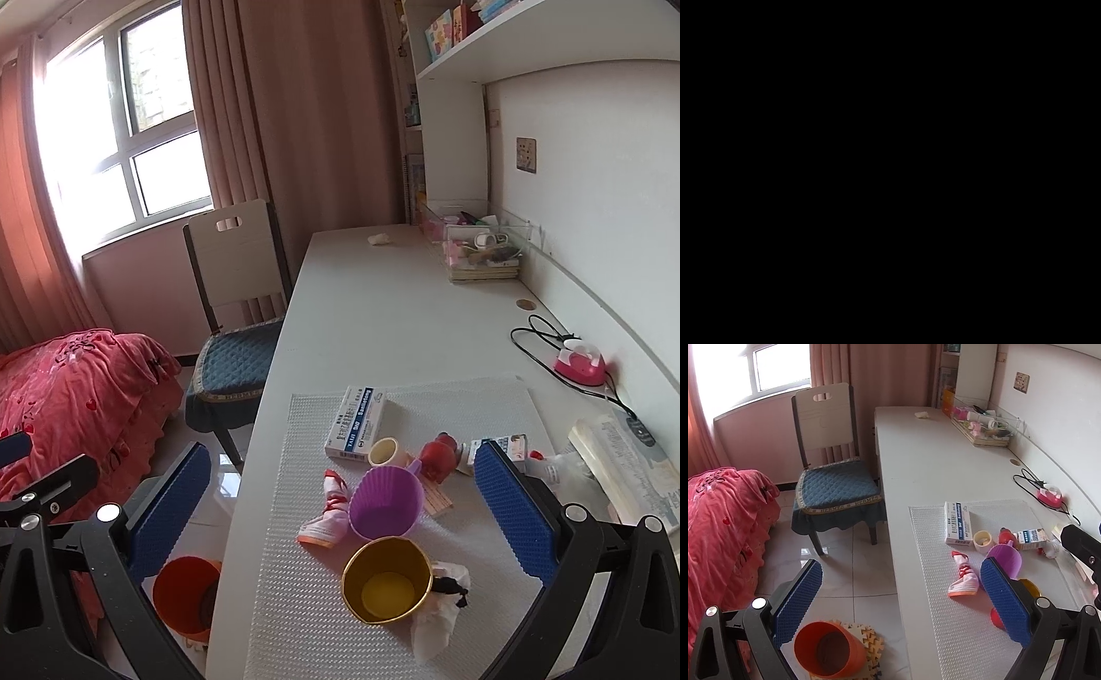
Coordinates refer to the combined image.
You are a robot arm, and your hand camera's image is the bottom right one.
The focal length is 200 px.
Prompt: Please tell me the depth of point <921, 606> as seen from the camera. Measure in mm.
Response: 301 mm

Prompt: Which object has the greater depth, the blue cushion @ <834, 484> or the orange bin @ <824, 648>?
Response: the blue cushion

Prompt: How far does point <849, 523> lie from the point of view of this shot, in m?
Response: 1.01 m

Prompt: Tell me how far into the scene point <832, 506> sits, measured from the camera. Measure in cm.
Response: 91 cm

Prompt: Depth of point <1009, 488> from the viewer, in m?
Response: 0.54 m

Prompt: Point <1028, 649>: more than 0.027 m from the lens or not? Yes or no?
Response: yes

